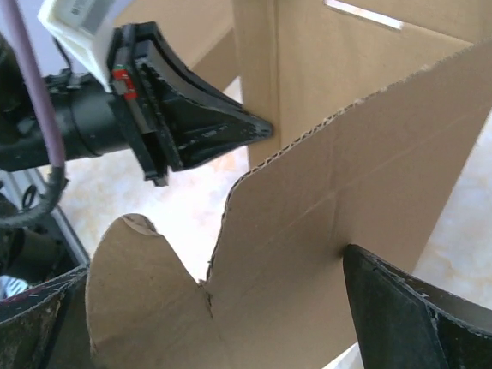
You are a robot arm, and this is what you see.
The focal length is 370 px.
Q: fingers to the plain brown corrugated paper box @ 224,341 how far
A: 3 cm
